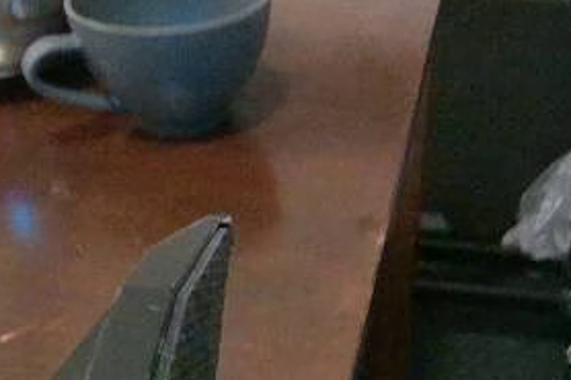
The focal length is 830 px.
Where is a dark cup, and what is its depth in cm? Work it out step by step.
Location: (148, 44)
Edges: (64, 2), (254, 69)
Apparent size = √((254 − 64)² + (69 − 2)²) = 201 px
Real size ≈ 9.1 cm
Depth = focal length × real size / apparent size = 830 × 9.1 / 201 = 37.6 cm
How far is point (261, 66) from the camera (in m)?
0.458
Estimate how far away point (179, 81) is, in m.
0.371
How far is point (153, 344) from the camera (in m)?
0.080
